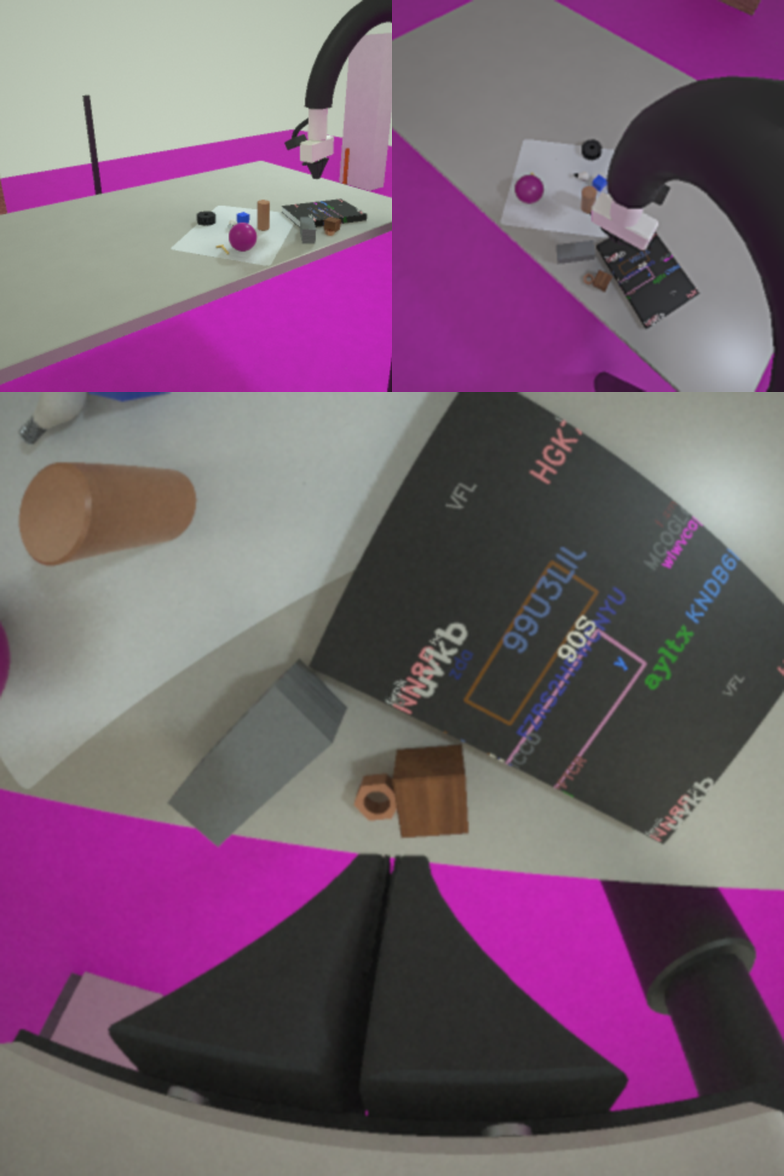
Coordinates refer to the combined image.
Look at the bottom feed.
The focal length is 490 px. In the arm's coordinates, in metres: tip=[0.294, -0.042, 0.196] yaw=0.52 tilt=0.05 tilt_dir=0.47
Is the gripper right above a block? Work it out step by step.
Block: pixel (261, 753)
Where the gripper would land: (413, 688)
Gap right in the picture ≈ -0.060 m
Gap up in the picture ≈ -0.019 m
Picture right, in the arm's axes = (cos(yaw), sin(yaw)) = (cos(0.52), sin(0.52)) = (0.868, 0.497)
Picture up, in the arm's axes = (-sin(yaw), cos(yaw)) = (-0.497, 0.868)
Move = gap right * picture right + gap up * picture up = -0.060 * (0.868, 0.497) + (-0.019) * (-0.497, 0.868) = (-0.043, -0.046) m
Target = tip + move = (0.294, -0.042) + (-0.043, -0.046) = (0.251, -0.088) m
Length of the move = sqrt((-0.043)^2 + (-0.046)^2) = 0.063 m
Lined up (within 0.02 m)? 0.063 >= 0.02, so no
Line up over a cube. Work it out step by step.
Cube: pixel (430, 791)
Where the gripper would land: (413, 688)
Gap right in the picture ≈ 0.007 m
Gap up in the picture ≈ -0.041 m
Picture right, in the arm's axes = (cos(yaw), sin(yaw)) = (cos(0.52), sin(0.52)) = (0.868, 0.497)
Picture up, in the arm's axes = (-sin(yaw), cos(yaw)) = (-0.497, 0.868)
Move = gap right * picture right + gap up * picture up = 0.007 * (0.868, 0.497) + (-0.041) * (-0.497, 0.868) = (0.026, -0.032) m
Target = tip + move = (0.294, -0.042) + (0.026, -0.032) = (0.320, -0.074) m
Length of the move = sqrt(0.026^2 + (-0.032)^2) = 0.041 m
Already lined up (within 0.02 m)? 0.041 >= 0.02, so no
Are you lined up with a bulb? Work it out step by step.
Bulb: pixel (50, 413)
Where the gripper would land: (413, 688)
Gap right in the picture ≈ -0.155 m
Gap up in the picture ≈ 0.137 m
Picture right, in the arm's axes = (cos(yaw), sin(yaw)) = (cos(0.52), sin(0.52)) = (0.868, 0.497)
Picture up, in the arm's axes = (-sin(yaw), cos(yaw)) = (-0.497, 0.868)
Move = gap right * picture right + gap up * picture up = -0.155 * (0.868, 0.497) + 0.137 * (-0.497, 0.868) = (-0.203, 0.042) m
Target = tip + move = (0.294, -0.042) + (-0.203, 0.042) = (0.091, 0.000) m
Length of the move = sqrt((-0.203)^2 + 0.042^2) = 0.207 m
Lined up (within 0.02 m)? 0.207 >= 0.02, so no
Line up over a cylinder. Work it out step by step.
Cylinder: pixel (102, 510)
Where the gripper would land: (413, 688)
Gap right in the picture ≈ -0.091 m
Gap up in the picture ≈ 0.079 m
Picture right, in the arm's axes = (cos(yaw), sin(yaw)) = (cos(0.52), sin(0.52)) = (0.868, 0.497)
Picture up, in the arm's axes = (-sin(yaw), cos(yaw)) = (-0.497, 0.868)
Move = gap right * picture right + gap up * picture up = -0.091 * (0.868, 0.497) + 0.079 * (-0.497, 0.868) = (-0.118, 0.023) m
Target = tip + move = (0.294, -0.042) + (-0.118, 0.023) = (0.176, -0.019) m
Length of the move = sqrt((-0.118)^2 + 0.023^2) = 0.120 m
Already lined up (within 0.02 m)? 0.120 >= 0.02, so no
